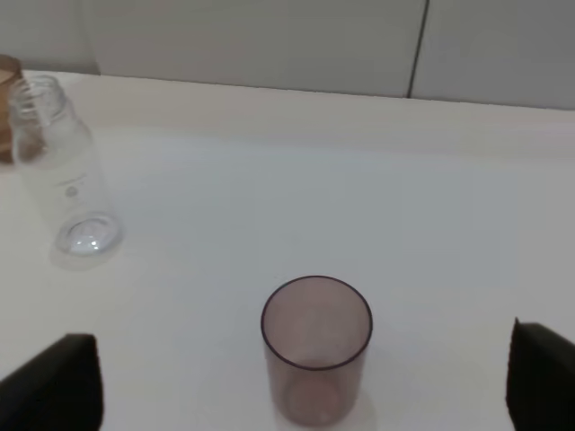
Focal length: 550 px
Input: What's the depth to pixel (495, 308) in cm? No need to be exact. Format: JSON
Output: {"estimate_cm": 45}
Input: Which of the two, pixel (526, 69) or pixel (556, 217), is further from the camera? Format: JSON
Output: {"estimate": "pixel (526, 69)"}
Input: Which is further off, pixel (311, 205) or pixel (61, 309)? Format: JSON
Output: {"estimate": "pixel (311, 205)"}
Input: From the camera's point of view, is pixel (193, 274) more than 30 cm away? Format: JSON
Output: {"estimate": true}
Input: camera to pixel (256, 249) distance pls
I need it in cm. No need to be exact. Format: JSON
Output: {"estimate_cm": 49}
